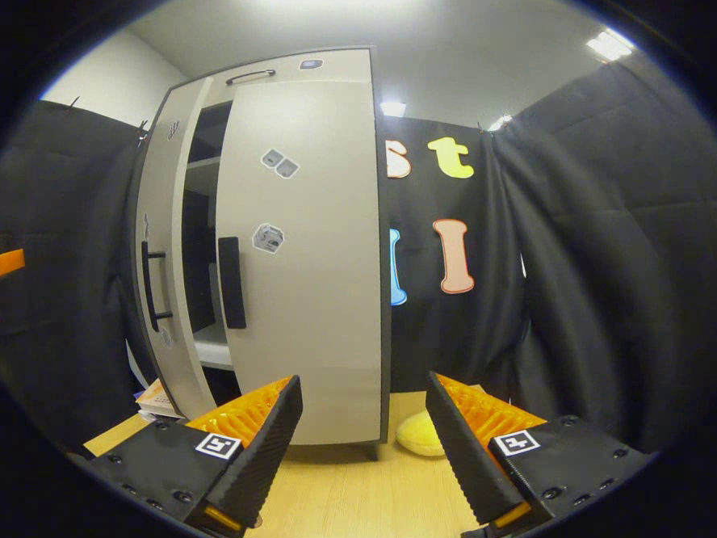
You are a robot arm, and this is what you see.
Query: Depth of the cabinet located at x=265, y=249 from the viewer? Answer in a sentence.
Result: The distance between the lens and the cabinet located at x=265, y=249 is 0.34 metres.
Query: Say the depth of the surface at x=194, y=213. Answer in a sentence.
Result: From the viewpoint of this photo, the surface at x=194, y=213 is 0.59 metres away.
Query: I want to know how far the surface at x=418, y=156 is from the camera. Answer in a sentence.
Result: From the lens, the surface at x=418, y=156 is about 1.02 metres away.
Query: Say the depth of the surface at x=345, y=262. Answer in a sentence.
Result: Measured from the camera, the surface at x=345, y=262 is 0.37 metres away.
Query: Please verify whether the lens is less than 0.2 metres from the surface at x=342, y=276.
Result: No
